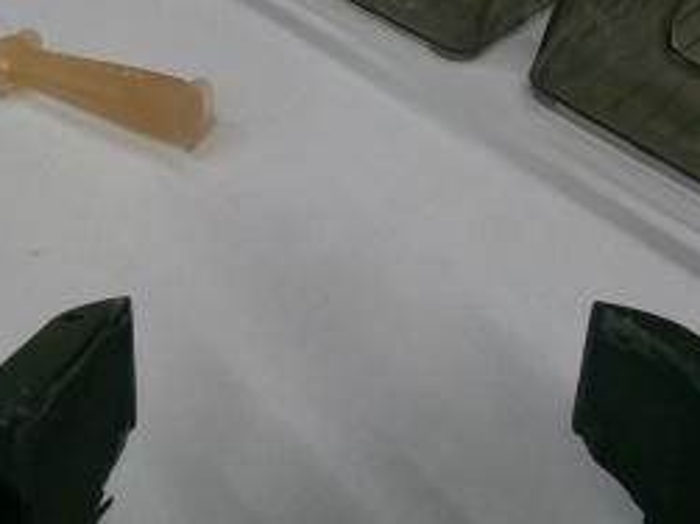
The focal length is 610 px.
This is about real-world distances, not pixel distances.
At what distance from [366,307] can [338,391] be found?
0.025 m

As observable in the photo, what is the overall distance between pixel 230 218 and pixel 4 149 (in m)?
0.078

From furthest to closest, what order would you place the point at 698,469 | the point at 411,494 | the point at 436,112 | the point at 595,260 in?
the point at 436,112 > the point at 595,260 > the point at 411,494 > the point at 698,469

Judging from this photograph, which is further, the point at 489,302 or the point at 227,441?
the point at 489,302

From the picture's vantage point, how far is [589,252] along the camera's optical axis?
172 millimetres

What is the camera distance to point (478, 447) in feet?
0.438

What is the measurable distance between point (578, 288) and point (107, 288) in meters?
0.123

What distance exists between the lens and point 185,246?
0.162 meters

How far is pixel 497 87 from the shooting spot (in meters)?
0.215

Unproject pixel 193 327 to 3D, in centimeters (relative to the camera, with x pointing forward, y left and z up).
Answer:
(14.7, 3.9, -1.6)

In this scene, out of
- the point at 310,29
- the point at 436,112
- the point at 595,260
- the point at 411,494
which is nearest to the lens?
the point at 411,494

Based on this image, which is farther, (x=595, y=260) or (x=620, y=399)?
(x=595, y=260)

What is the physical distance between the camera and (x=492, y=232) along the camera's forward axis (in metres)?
0.173

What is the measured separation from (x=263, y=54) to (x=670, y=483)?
0.188 meters

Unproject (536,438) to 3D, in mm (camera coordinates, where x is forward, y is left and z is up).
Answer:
(136, -41, -39)

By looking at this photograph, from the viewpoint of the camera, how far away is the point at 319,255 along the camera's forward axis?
164 millimetres

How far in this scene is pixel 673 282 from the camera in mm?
167

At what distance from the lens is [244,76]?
211 mm

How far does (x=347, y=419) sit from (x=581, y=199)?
0.327ft

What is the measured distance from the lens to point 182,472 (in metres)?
0.124

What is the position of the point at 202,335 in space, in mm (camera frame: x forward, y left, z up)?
(145, 36, -18)

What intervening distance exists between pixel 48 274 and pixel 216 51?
108mm

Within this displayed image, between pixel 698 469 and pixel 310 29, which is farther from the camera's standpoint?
pixel 310 29
